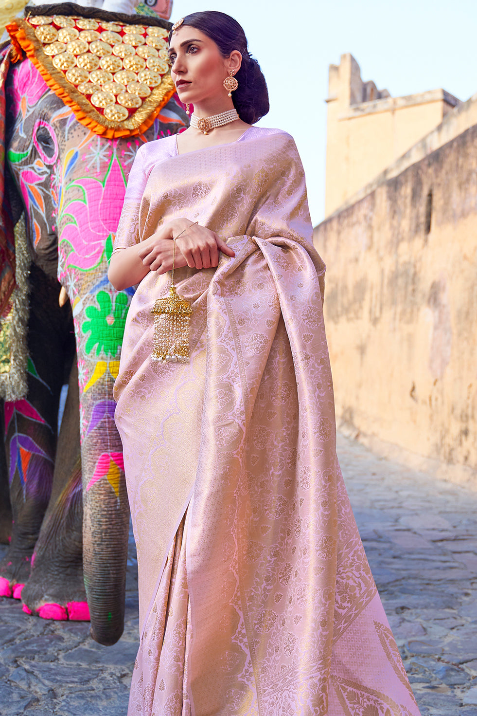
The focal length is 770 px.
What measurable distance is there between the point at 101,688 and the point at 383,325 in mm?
6374

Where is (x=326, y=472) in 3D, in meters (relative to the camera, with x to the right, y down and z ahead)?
(0.17, 0.22, 1.48)

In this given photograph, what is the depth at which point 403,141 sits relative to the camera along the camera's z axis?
14.2 meters

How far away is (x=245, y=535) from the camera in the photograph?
1.50 m

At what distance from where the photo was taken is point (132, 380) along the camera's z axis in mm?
1621

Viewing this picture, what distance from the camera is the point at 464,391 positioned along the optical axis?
232 inches

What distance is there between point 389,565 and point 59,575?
1.54 metres

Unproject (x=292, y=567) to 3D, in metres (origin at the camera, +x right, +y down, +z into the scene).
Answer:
(0.11, 0.41, 1.49)

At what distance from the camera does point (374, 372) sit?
831 cm

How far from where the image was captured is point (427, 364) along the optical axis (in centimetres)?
671

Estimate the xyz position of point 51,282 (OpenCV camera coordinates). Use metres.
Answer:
(-0.68, -0.27, 2.79)

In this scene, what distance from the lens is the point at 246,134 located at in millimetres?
1694

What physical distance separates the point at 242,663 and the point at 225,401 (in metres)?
0.50

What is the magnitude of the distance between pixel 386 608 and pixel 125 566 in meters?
1.28

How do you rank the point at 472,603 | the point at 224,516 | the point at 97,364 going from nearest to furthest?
the point at 224,516 < the point at 97,364 < the point at 472,603

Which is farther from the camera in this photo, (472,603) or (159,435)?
(472,603)

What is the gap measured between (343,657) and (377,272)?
7.07m

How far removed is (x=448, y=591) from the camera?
122 inches

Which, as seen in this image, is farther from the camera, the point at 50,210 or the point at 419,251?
the point at 419,251

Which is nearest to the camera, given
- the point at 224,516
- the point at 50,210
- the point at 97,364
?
the point at 224,516

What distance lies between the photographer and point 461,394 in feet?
19.5

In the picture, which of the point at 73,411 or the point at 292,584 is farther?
the point at 73,411

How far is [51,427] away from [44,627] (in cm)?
85
